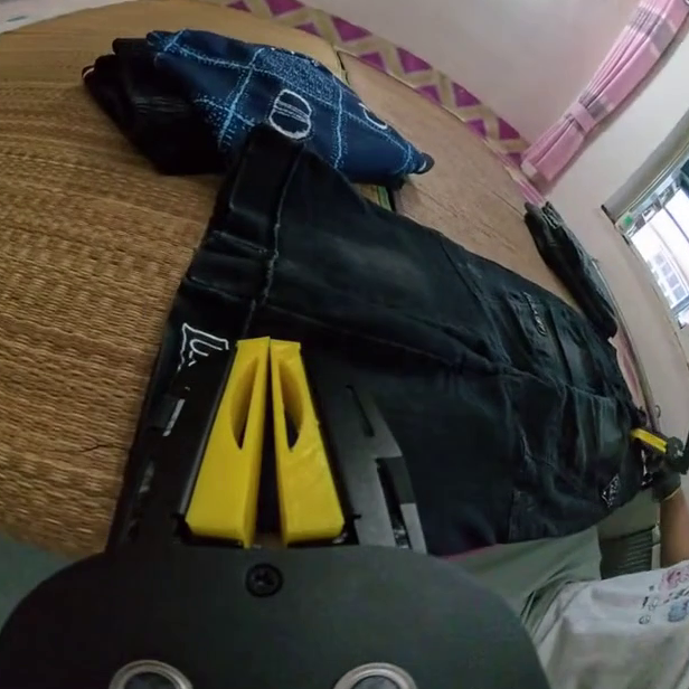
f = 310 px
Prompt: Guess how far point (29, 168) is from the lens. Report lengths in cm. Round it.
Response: Looks like 15 centimeters.

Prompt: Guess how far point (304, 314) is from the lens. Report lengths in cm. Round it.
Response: Looks like 22 centimeters.

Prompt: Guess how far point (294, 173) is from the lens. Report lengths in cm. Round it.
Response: Looks like 26 centimeters.

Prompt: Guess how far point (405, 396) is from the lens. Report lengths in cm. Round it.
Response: Looks like 25 centimeters.

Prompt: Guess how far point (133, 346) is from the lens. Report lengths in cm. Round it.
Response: Looks like 15 centimeters.

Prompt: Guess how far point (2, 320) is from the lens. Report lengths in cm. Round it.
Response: Looks like 11 centimeters.

